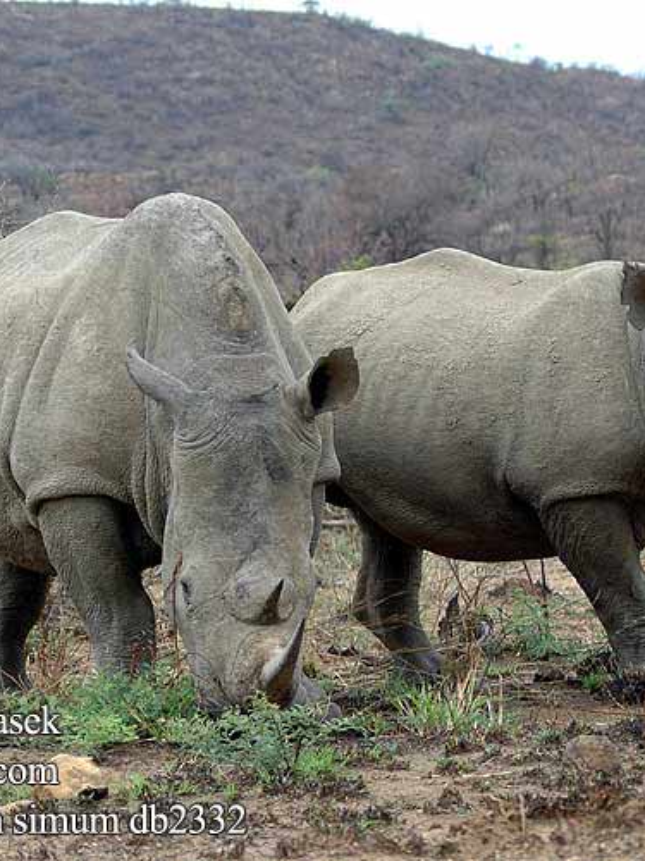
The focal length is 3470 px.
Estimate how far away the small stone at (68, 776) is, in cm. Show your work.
Endpoints: (34, 788), (108, 788)
Real size ~ 21.9 cm
Apparent size = 108 - 34 = 74 px
Depth = focal length * real size / apparent size = 3470 * 21.9 / 74 = 1026.9 cm
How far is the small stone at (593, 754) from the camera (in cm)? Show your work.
Endpoints: (564, 749), (622, 758)
Real size ~ 17.4 cm
Apparent size = sqrt((622 - 564)**2 + (758 - 749)**2) = 59 px
Depth = focal length * real size / apparent size = 3470 * 17.4 / 59 = 1023.4 cm
